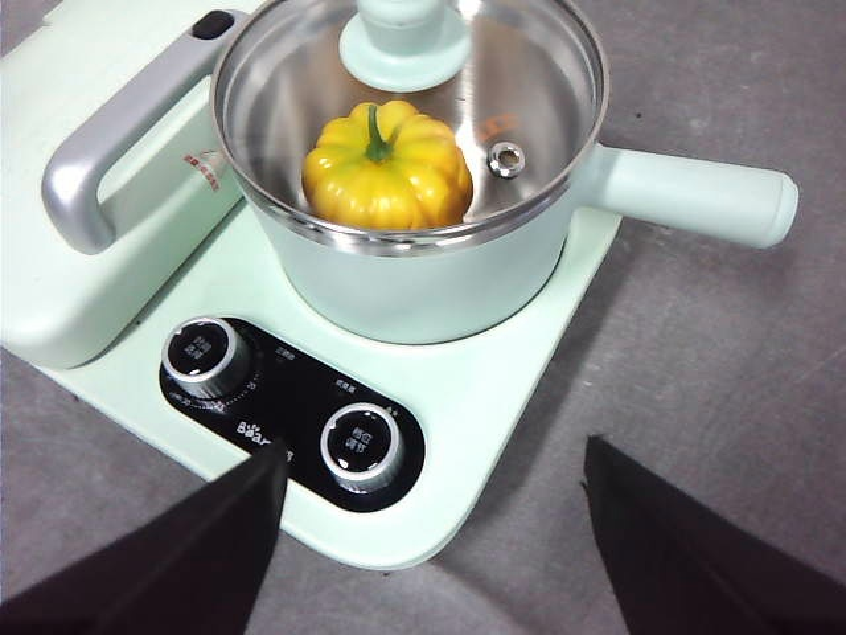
**How far should the hand move laterally to line up with the small steamer seen at 423,283?**
0.004 m left.

**For a student exercise: find the displacement, in the gripper frame, from the fingertips to the lid seen at 411,80.**
0.008 m left / 0.073 m up / 0.126 m forward.

**Say the depth of the small steamer seen at 423,283.**
0.231 m.

**What lateral offset separates the pumpkin seen at 386,164 from the gripper's fingertips?**
0.022 m left.

**From the hand camera, give the pumpkin seen at 386,164's vertical offset from the gripper centerline.**
0.038 m up.

